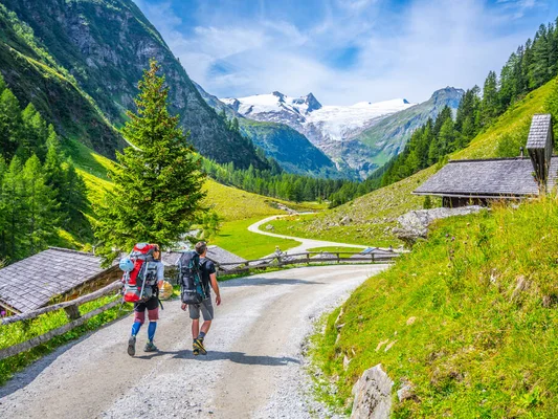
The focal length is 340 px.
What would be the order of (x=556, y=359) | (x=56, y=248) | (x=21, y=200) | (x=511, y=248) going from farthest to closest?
(x=21, y=200)
(x=56, y=248)
(x=511, y=248)
(x=556, y=359)

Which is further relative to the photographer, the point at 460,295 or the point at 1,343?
the point at 1,343

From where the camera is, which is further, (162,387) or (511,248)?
(162,387)

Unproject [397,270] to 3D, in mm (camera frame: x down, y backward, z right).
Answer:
(1736, -9580, 3355)

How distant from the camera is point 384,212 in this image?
6218 centimetres

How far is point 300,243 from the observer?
194ft

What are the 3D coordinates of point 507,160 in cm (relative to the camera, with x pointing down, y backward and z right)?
(-385, -2657, 1808)

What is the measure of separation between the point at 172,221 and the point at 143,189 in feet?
7.62

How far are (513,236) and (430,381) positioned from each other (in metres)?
3.02

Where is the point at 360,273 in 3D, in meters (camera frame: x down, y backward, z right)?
(4.98, -26.19, 6.32)

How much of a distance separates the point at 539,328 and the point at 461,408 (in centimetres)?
147

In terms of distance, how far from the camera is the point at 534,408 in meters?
3.62

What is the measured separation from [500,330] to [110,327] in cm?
1130

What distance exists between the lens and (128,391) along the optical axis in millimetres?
7217

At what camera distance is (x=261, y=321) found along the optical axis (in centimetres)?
1294

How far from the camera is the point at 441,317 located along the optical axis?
19.1 feet

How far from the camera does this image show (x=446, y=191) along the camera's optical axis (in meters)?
25.4

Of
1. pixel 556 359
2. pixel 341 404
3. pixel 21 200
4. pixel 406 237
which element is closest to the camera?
pixel 556 359

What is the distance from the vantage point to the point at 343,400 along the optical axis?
7.00 meters

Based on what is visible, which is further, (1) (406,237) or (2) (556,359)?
(1) (406,237)

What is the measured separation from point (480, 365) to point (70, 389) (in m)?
7.81

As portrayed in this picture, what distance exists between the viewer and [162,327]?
11682 mm

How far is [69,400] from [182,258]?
12.0 ft
